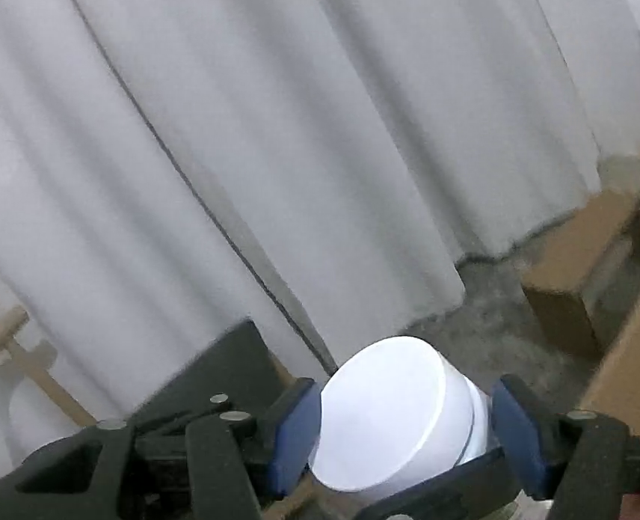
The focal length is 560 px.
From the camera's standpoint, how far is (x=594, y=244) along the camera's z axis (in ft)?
3.168

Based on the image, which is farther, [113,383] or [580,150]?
[580,150]

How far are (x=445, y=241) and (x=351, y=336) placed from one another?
1.243 ft

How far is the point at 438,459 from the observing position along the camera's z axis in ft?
0.381

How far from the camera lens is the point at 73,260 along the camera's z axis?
96.0cm

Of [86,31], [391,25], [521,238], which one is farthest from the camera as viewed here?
[521,238]

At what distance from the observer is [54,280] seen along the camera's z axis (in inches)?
37.34

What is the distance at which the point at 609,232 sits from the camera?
960mm

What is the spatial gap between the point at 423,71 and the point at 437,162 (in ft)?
0.734

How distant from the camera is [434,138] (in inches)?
50.02

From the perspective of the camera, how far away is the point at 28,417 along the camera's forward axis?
3.304ft

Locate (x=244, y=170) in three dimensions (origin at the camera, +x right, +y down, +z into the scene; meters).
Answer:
(-0.149, -0.175, 1.081)

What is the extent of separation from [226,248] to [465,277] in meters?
0.684

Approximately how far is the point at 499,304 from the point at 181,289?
733 mm

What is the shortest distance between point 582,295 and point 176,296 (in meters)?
0.749

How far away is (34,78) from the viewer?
2.910 ft

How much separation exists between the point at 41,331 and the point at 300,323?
21.06 inches

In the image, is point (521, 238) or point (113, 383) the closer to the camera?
point (113, 383)

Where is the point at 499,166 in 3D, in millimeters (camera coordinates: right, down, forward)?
(452, -240, 1353)

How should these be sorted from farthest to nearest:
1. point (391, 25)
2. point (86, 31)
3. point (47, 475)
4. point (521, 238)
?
point (521, 238) > point (391, 25) > point (86, 31) > point (47, 475)

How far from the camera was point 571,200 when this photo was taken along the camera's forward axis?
4.613 ft

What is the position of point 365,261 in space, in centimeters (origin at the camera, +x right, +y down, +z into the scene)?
(10.2, 0.3, 126.3)
